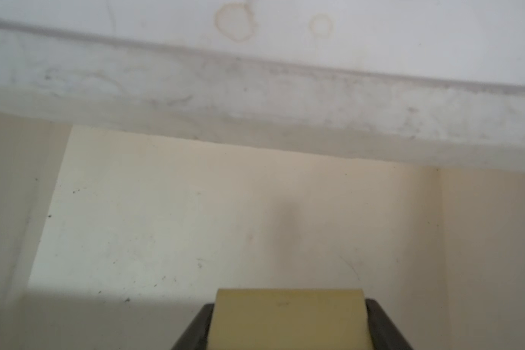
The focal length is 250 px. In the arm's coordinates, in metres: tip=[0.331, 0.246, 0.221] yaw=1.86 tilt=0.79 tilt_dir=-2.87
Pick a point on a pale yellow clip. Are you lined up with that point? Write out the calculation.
Pale yellow clip: at (290, 326)
Where the gripper would land, going straight down: (288, 315)
Gap right in the picture ~ 0.000 m
Gap up in the picture ~ 0.000 m
Picture right, in the arm's axes = (cos(yaw), sin(yaw)) = (cos(1.86), sin(1.86)) = (-0.285, 0.958)
Picture up, in the arm's axes = (-sin(yaw), cos(yaw)) = (-0.958, -0.285)
Move = gap right * picture right + gap up * picture up = 0.000 * (-0.285, 0.958) + 0.000 * (-0.958, -0.285) = (0.000, 0.000) m
Goal = tip + move = (0.331, 0.246) + (0.000, 0.000) = (0.331, 0.246) m
Distance to move = sqrt(0.000**2 + 0.000**2) = 0.000 m
Lined up (within 0.02 m)? 0.000 < 0.02, so yes
